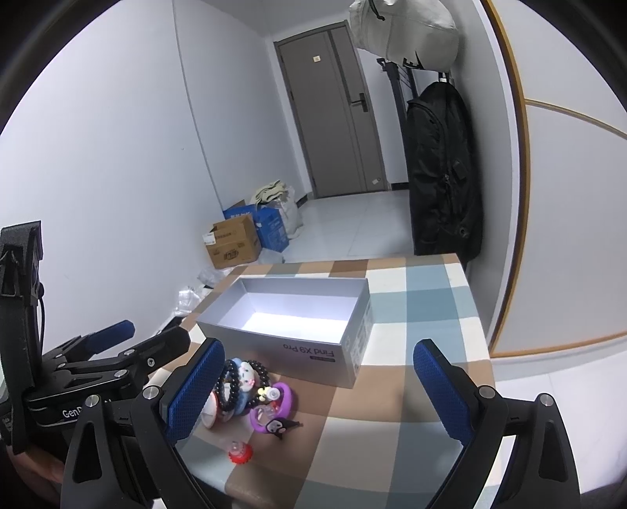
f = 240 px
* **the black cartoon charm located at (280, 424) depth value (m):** 0.166
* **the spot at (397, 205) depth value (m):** 1.946
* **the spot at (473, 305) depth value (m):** 0.252
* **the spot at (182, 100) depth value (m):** 0.983
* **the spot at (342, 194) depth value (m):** 2.619
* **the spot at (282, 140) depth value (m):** 2.183
